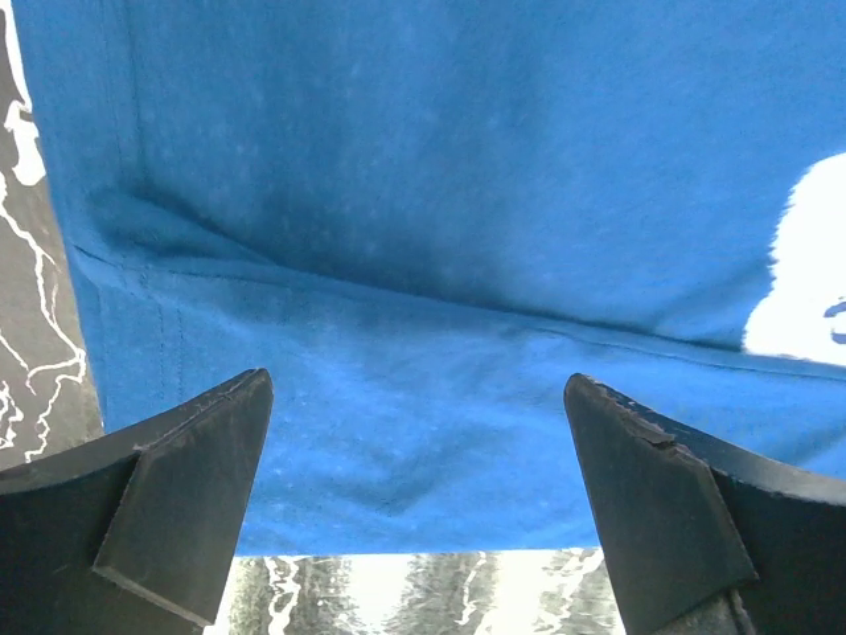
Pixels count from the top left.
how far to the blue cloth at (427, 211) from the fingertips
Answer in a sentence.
The Euclidean distance from the gripper fingertips to the blue cloth at (427, 211) is 6.7 cm.
